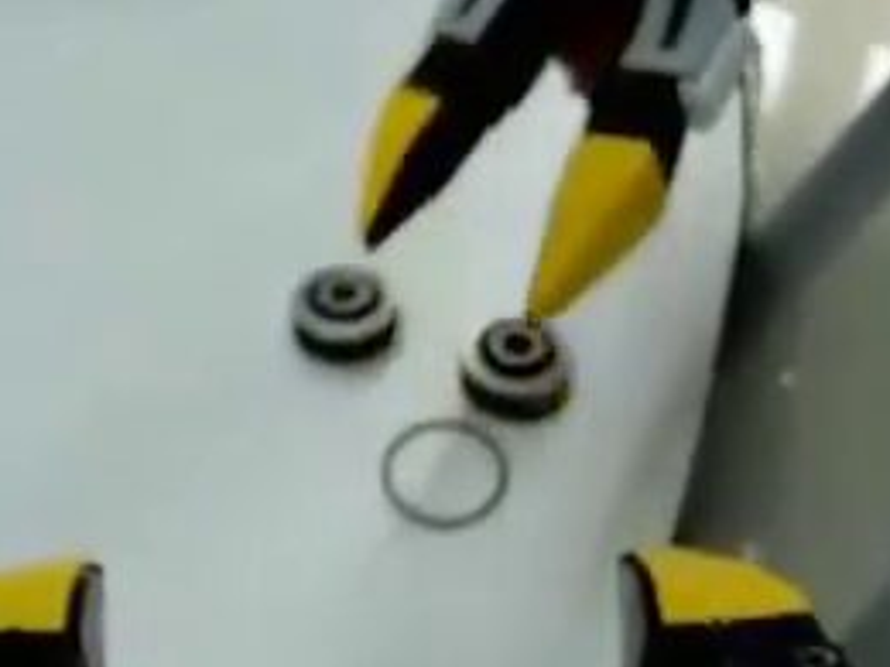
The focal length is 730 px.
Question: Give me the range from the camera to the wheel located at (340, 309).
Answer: 28.3 centimetres

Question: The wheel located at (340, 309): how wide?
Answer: 4.0 centimetres

